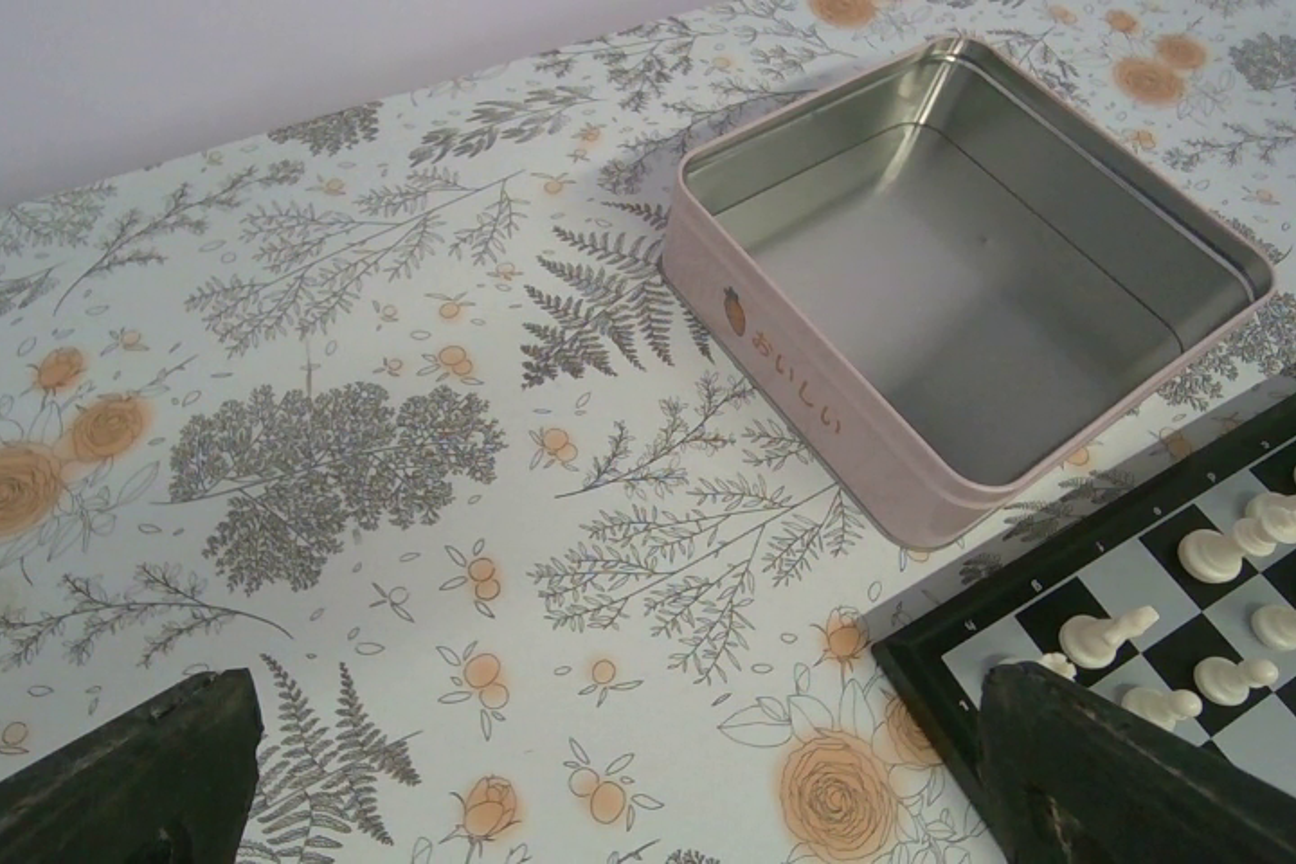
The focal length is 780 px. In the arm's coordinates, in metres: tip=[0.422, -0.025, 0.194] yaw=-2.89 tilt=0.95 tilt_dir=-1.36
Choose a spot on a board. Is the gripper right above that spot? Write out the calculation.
Board: at (1098, 571)
Where the gripper would land: (584, 810)
Offset right in the picture: about 0.188 m
Offset up in the picture: about 0.078 m
Picture right, in the arm's axes = (cos(yaw), sin(yaw)) = (cos(-2.89), sin(-2.89)) = (-0.969, -0.249)
Picture up, in the arm's axes = (-sin(yaw), cos(yaw)) = (0.249, -0.969)
Move = offset right * picture right + offset up * picture up = 0.188 * (-0.969, -0.249) + 0.078 * (0.249, -0.969) = (-0.163, -0.122) m
Goal = tip + move = (0.422, -0.025) + (-0.163, -0.122) = (0.259, -0.147) m
Distance to move = sqrt((-0.163)^2 + (-0.122)^2) = 0.204 m
Lined up (within 0.02 m)? 0.204 >= 0.02, so no
